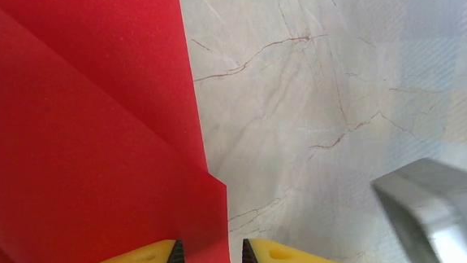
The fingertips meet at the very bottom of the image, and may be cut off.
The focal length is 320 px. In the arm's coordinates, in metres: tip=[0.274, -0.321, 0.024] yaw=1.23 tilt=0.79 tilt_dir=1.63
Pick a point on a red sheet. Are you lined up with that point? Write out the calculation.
Red sheet: at (76, 142)
Where the gripper would land if lowered vertically: (198, 247)
Offset right in the image ~ -0.034 m
Offset up in the image ~ 0.038 m
Image right, in the arm's axes = (cos(yaw), sin(yaw)) = (cos(1.23), sin(1.23)) = (0.334, 0.942)
Image up, in the arm's axes = (-sin(yaw), cos(yaw)) = (-0.942, 0.334)
Move = offset right * image right + offset up * image up = -0.034 * (0.334, 0.942) + 0.038 * (-0.942, 0.334) = (-0.047, -0.019) m
Target = tip + move = (0.274, -0.321) + (-0.047, -0.019) = (0.227, -0.340) m
Length of the move = sqrt((-0.047)**2 + (-0.019)**2) = 0.051 m
Lined up (within 0.02 m)? 0.051 >= 0.02, so no
